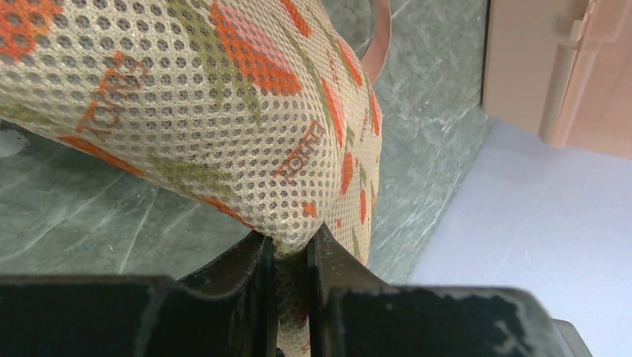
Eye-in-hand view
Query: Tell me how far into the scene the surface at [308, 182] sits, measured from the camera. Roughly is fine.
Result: ~12 cm
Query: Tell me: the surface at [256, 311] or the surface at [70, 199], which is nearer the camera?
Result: The surface at [256, 311]
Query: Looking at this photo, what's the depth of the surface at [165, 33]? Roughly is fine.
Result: ~8 cm
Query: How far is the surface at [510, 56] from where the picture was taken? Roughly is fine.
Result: ~42 cm
